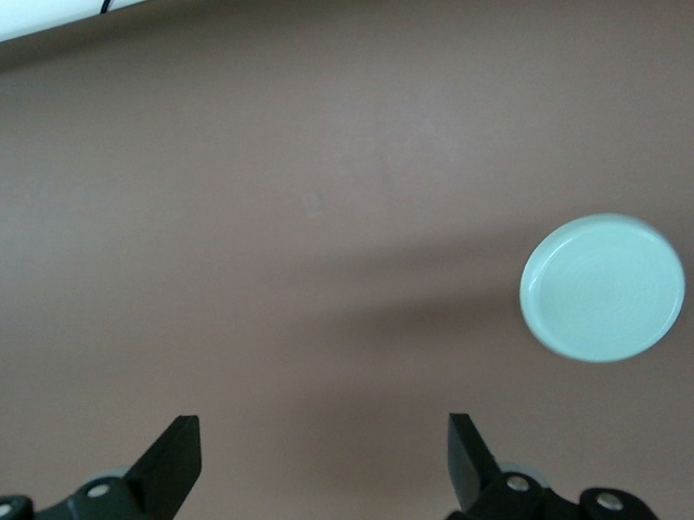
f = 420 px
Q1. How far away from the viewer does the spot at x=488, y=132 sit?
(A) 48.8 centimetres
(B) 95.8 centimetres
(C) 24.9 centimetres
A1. A

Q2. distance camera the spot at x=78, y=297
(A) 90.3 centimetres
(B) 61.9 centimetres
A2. B

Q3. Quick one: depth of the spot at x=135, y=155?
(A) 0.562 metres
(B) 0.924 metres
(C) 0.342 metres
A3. A

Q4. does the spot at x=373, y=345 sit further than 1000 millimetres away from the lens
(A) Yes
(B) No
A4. B

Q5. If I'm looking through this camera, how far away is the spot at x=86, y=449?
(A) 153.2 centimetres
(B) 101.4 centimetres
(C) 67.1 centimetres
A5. C

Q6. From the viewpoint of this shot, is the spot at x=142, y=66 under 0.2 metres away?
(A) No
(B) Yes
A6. A

